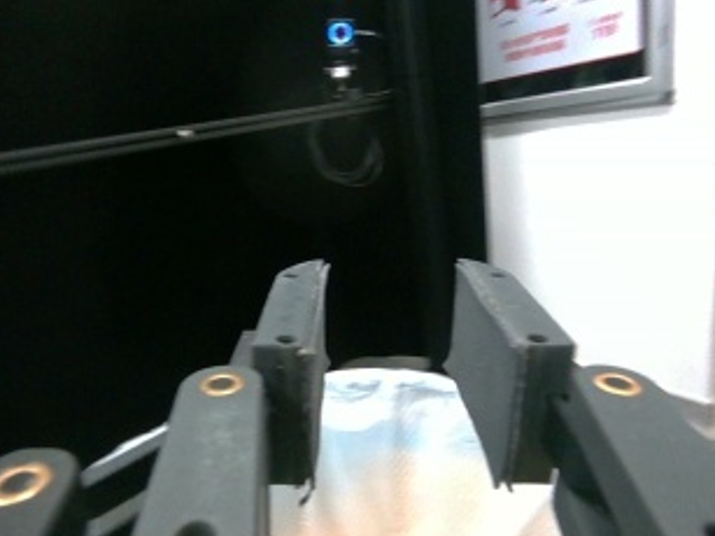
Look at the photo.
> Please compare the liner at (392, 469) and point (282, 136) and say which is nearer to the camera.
the liner at (392, 469)
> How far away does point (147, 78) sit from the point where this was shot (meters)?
1.146 m
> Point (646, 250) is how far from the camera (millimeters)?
1434 mm
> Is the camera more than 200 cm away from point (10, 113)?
no
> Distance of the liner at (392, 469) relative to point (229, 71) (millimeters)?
1207 mm
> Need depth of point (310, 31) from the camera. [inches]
54.1 in
